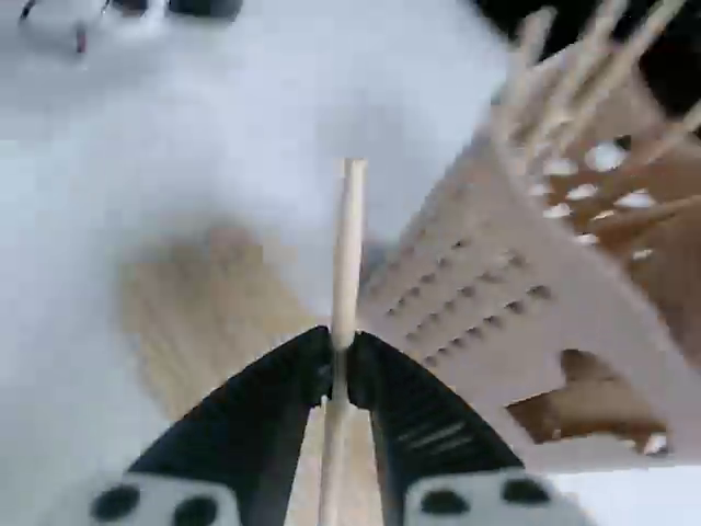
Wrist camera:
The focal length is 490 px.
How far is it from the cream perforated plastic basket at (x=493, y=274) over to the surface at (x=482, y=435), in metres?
Around 0.110 m.
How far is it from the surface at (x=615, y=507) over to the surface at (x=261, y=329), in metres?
Around 0.221 m.
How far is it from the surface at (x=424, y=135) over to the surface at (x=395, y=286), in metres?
Around 0.135 m.
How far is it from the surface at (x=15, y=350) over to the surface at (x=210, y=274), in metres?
Around 0.092 m.
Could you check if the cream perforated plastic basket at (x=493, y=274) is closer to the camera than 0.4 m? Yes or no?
Yes.
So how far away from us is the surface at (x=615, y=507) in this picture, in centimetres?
Around 27.8 cm.
